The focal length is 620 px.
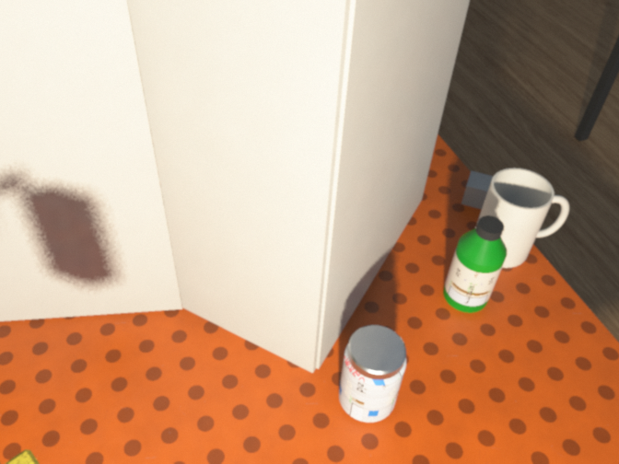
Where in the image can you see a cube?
(476, 190)

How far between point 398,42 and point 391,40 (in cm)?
2.4

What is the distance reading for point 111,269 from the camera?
28.81 inches

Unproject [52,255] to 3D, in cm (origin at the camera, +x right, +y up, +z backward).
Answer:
(-29.7, -2.7, -70.2)

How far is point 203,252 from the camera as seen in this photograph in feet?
2.287

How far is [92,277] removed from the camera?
73.8 cm

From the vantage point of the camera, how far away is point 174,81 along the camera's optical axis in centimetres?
53.8

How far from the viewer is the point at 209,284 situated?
0.737m

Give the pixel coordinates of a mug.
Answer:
(518, 218)

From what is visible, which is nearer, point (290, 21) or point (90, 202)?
point (290, 21)

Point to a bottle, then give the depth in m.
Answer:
[475, 266], 0.761 m

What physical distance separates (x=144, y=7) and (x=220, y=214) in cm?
21.7

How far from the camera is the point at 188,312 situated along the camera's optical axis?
0.805 m

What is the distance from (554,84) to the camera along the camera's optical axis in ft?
8.306

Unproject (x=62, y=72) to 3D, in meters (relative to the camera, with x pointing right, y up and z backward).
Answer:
(-0.218, 0.141, -0.537)

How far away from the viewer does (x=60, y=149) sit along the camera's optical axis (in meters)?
0.596

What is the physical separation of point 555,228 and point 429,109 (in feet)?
0.886

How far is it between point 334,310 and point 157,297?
0.233m

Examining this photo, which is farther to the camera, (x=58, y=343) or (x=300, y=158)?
(x=58, y=343)

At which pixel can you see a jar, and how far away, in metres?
[372, 373], 0.635 metres

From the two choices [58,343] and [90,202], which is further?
[58,343]
